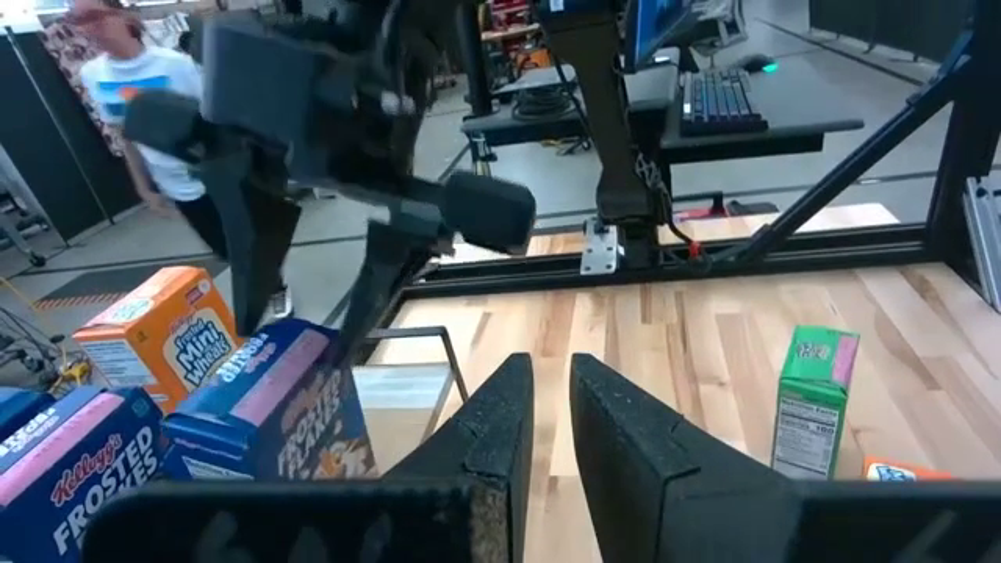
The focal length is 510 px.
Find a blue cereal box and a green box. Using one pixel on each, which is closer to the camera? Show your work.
Blue cereal box: pixel (269, 424), depth ≈ 20.1 cm
Green box: pixel (815, 382), depth ≈ 34.1 cm
Compare the depths: 20.1 < 34.1
Answer: blue cereal box
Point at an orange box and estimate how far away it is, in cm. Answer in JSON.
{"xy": [158, 343], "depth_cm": 30.9}
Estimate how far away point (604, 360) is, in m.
0.590
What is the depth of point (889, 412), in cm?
45.1
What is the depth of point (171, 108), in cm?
21.8
